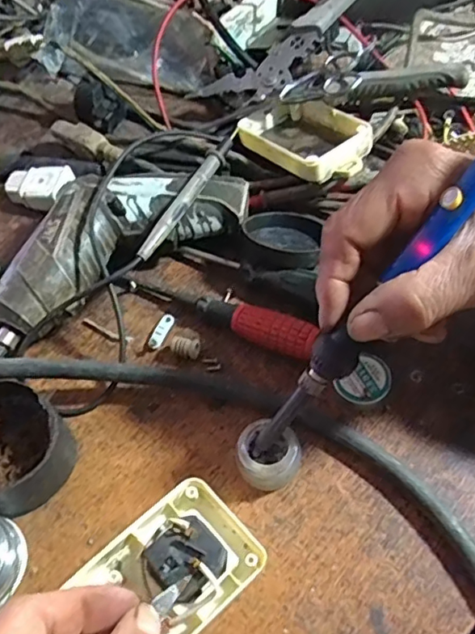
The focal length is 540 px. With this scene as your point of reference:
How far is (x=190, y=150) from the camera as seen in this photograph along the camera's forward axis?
41.7 cm

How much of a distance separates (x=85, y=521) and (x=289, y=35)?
1.245 feet

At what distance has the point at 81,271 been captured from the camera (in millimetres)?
344

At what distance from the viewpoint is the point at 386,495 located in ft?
0.911

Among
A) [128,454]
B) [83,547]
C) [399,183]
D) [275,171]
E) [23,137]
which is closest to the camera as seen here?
[399,183]

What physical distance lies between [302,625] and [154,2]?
487 mm

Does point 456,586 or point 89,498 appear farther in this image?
point 89,498

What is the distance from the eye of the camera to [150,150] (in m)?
0.421

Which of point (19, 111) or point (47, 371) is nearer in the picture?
point (47, 371)

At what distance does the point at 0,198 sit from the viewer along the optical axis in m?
0.428

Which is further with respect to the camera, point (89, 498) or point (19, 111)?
point (19, 111)

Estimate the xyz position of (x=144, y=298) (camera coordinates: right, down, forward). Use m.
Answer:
(-0.060, -0.010, 0.366)

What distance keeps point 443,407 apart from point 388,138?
236mm

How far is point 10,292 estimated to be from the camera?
324mm

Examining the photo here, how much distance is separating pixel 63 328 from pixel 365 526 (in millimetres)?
220

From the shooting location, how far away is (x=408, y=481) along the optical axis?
0.888ft

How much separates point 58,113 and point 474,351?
1.209 feet

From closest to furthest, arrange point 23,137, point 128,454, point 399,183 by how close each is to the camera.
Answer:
1. point 399,183
2. point 128,454
3. point 23,137

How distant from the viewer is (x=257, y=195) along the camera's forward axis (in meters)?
0.399

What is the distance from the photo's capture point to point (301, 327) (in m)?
0.314

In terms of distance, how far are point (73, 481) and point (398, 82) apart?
13.35 inches

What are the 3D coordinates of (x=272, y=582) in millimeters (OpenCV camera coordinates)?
(17, 132, 257)

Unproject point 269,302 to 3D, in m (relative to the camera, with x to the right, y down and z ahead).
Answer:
(0.022, -0.008, 0.364)
